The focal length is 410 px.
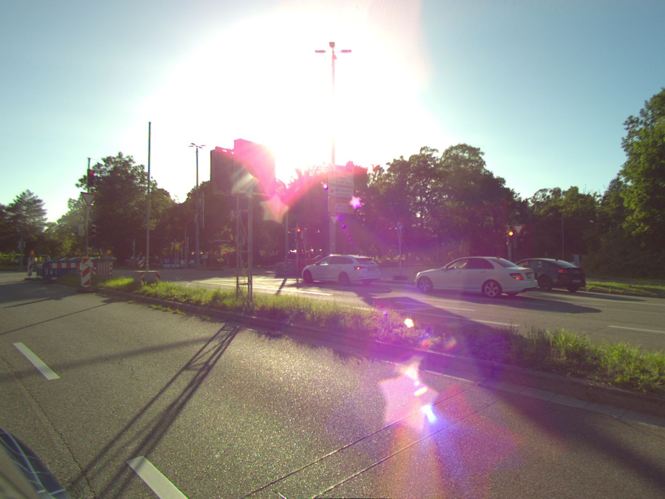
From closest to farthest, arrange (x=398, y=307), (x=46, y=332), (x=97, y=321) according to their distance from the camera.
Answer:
(x=46, y=332), (x=97, y=321), (x=398, y=307)

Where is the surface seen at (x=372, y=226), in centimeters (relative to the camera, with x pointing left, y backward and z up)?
(-676, -6925, 368)

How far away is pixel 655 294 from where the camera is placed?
53.0ft

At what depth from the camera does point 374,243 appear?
237ft

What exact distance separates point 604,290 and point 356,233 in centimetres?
5186

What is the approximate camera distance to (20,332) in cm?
846

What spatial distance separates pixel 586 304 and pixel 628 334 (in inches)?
222

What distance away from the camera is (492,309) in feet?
35.5

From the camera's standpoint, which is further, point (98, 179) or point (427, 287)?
point (98, 179)

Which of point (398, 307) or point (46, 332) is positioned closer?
point (46, 332)

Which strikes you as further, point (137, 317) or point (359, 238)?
point (359, 238)

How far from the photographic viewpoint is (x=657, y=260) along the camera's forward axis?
22812mm

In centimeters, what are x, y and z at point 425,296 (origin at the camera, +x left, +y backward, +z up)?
(-331, -1452, -162)

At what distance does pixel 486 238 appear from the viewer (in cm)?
7709

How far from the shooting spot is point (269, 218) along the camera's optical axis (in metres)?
64.0

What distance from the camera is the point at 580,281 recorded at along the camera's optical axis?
17052 millimetres

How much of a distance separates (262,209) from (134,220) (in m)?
24.8

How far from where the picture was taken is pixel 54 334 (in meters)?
8.09

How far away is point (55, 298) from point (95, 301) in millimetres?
2217

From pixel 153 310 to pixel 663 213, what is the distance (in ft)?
84.5

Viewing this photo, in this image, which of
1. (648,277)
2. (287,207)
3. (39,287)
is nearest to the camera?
(39,287)

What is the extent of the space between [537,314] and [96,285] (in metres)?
16.5

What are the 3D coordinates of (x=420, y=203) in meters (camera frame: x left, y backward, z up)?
(-14.29, -66.50, 7.31)
